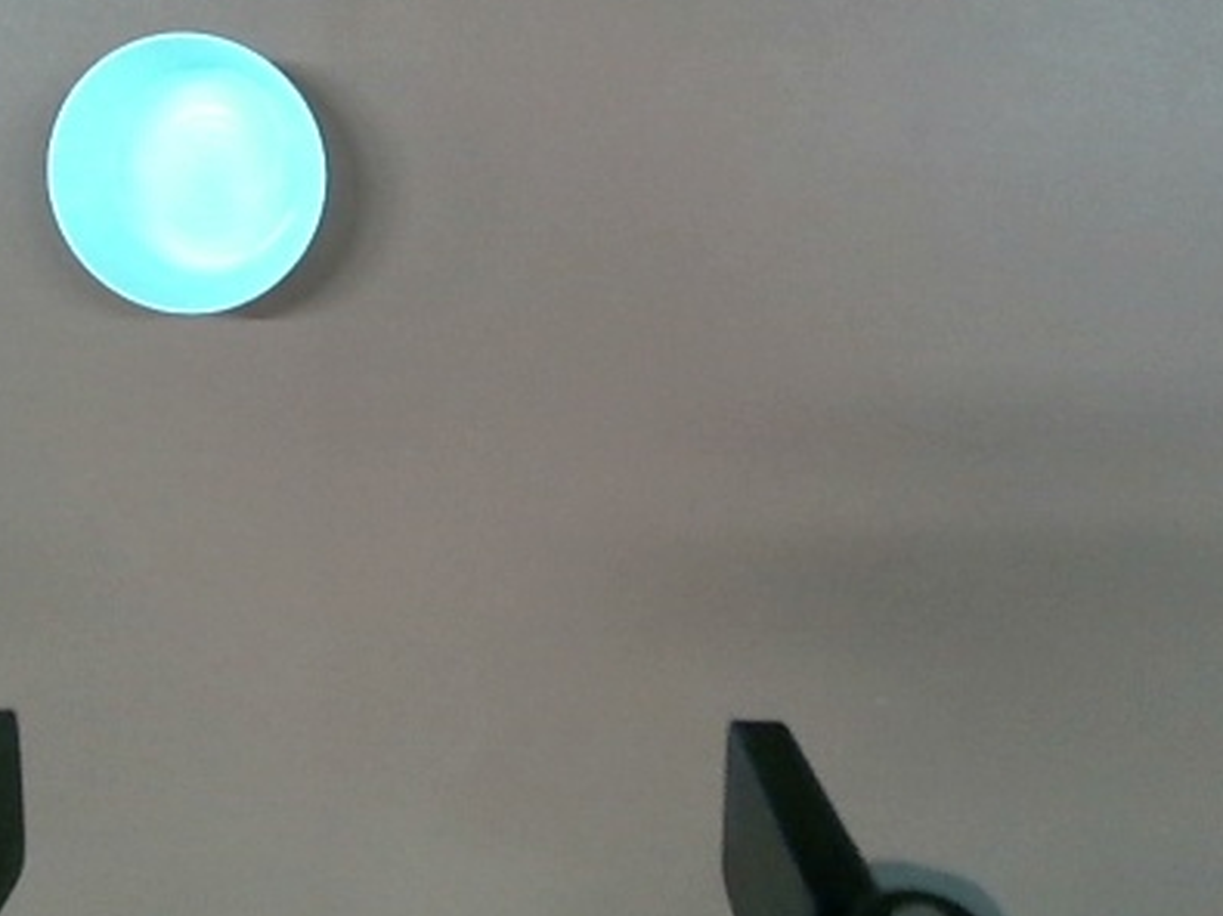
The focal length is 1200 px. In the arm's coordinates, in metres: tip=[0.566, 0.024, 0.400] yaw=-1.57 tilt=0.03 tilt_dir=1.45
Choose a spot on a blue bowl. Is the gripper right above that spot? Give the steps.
Blue bowl: pixel (187, 168)
Spot straight below the gripper: (456, 336)
Offset right in the picture ~ -0.123 m
Offset up in the picture ~ 0.079 m
Picture right, in the arm's axes = (cos(yaw), sin(yaw)) = (cos(-1.57), sin(-1.57)) = (0.001, -1.000)
Picture up, in the arm's axes = (-sin(yaw), cos(yaw)) = (1.000, 0.001)
Move = offset right * picture right + offset up * picture up = -0.123 * (0.001, -1.000) + 0.079 * (1.000, 0.001) = (0.079, 0.123) m
New position = tip + move = (0.566, 0.024) + (0.079, 0.123) = (0.645, 0.147) m
Distance to move = sqrt(0.079**2 + 0.123**2) = 0.146 m
Lined up (within 0.02 m)? 0.146 >= 0.02, so no
